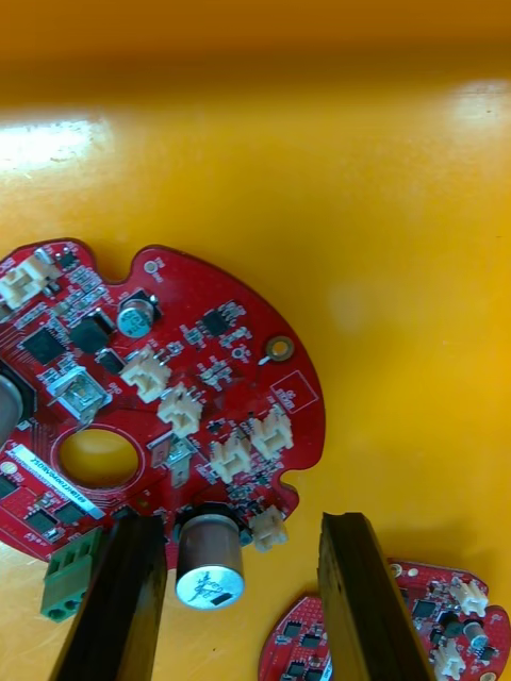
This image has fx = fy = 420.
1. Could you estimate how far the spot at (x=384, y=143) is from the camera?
9.6 cm
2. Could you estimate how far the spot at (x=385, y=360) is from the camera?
11.6 cm
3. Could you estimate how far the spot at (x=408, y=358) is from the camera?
11.7 cm
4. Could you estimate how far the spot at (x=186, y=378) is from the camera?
9.7 cm
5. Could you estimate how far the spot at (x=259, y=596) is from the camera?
13.8 cm
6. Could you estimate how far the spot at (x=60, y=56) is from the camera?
7.8 cm
